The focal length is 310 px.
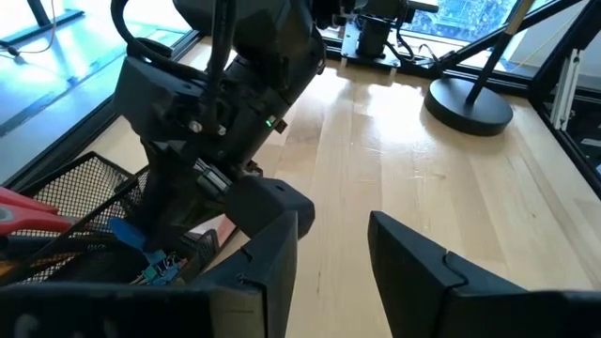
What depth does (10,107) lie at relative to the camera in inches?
65.13

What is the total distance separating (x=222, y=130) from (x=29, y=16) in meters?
3.208

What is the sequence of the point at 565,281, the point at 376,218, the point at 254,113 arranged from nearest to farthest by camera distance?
the point at 376,218
the point at 254,113
the point at 565,281

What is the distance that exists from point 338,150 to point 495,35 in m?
0.397

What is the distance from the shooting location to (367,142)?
18.10 inches

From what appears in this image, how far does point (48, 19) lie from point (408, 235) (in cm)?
318.1

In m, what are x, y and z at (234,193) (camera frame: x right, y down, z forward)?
(-0.043, 0.013, 0.188)

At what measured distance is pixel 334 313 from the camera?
27.3 cm

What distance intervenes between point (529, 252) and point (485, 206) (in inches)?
2.78

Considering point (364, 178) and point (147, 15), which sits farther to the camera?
point (147, 15)

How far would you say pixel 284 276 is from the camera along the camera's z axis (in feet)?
0.255

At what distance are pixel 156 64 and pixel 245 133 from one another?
67mm

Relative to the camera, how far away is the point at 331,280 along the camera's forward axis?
11.61 inches

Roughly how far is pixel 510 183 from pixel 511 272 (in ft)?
0.523

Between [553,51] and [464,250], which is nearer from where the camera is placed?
[464,250]

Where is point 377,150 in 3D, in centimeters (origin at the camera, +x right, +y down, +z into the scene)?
(10.8, -3.2, 44.8)

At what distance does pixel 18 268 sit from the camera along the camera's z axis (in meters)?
0.175

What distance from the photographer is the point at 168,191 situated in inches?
8.54

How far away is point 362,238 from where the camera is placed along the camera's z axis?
335mm

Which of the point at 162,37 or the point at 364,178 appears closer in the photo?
the point at 364,178

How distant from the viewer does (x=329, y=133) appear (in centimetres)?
46.3

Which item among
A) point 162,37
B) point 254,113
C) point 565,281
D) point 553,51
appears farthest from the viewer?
point 162,37

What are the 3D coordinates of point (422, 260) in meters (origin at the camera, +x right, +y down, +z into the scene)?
(0.027, 0.020, 0.070)
